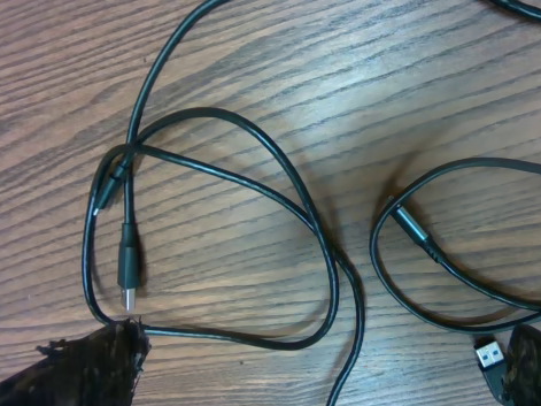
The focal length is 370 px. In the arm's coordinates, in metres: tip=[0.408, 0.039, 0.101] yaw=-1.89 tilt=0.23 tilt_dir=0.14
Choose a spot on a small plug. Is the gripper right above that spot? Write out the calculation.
Small plug: at (128, 281)
Spot straight below the gripper: (349, 226)
Error right in the image ≈ -0.126 m
Error up in the image ≈ -0.034 m
Image right, in the arm's axes = (cos(yaw), sin(yaw)) = (cos(-1.89), sin(-1.89)) = (-0.314, -0.949)
Image up, in the arm's axes = (-sin(yaw), cos(yaw)) = (0.949, -0.314)
Move = error right × image right + error up × image up = -0.126 × (-0.314, -0.949) + (-0.034) × (0.949, -0.314) = (0.007, 0.130) m
Goal = tip + move = (0.408, 0.039) + (0.007, 0.130) = (0.415, 0.169) m
Distance to move = √(0.007² + 0.130²) = 0.130 m
Lined up (within 0.02 m)? 0.130 ≥ 0.02, so no
